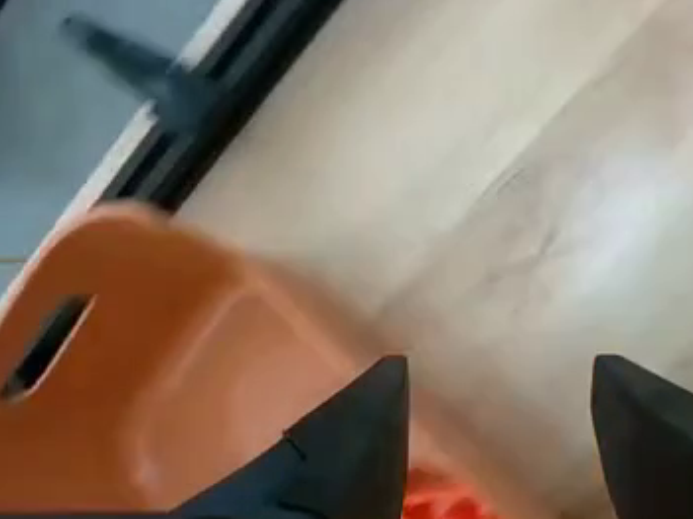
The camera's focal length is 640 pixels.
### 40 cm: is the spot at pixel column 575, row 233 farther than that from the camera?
No.

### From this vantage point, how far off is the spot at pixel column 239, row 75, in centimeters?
25.2 cm.

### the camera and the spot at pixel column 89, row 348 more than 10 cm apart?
Yes.

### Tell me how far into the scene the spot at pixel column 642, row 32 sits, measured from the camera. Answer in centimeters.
20.1 cm.

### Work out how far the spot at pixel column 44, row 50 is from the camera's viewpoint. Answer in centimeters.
155.4 cm.

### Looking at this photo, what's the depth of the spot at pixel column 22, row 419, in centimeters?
24.1 cm.

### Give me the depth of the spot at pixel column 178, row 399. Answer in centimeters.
27.5 cm.

